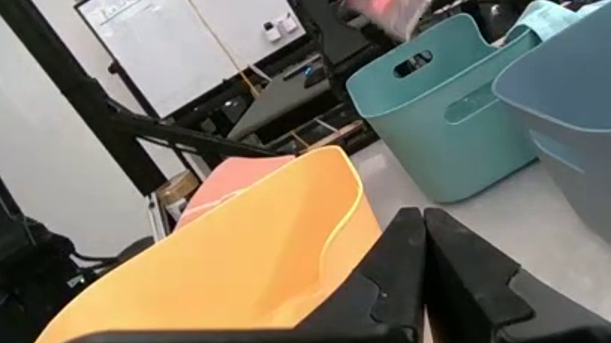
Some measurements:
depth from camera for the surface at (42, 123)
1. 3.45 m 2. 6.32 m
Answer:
1
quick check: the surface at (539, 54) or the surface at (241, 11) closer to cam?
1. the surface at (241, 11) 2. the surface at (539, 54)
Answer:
2
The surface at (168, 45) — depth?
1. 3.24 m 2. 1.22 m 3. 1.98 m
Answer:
1
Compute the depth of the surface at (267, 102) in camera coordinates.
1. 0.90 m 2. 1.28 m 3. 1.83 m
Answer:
2
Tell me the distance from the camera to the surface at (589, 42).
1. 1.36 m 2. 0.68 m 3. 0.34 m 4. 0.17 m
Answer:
3
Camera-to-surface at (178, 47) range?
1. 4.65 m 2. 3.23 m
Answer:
2
